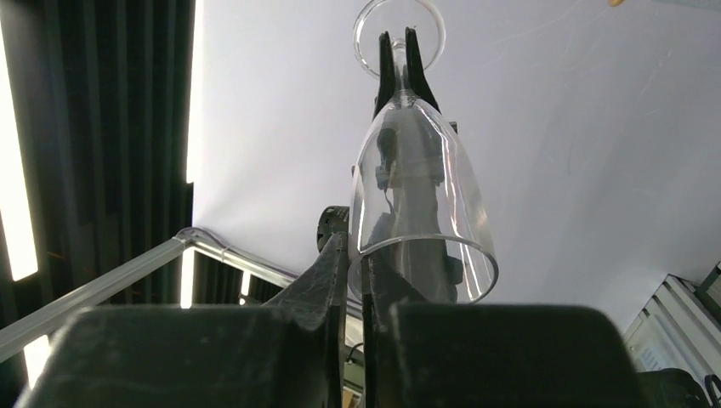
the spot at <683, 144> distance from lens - 0.529 m
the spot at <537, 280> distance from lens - 0.668 m
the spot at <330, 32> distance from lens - 0.617 m
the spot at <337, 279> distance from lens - 0.105 m
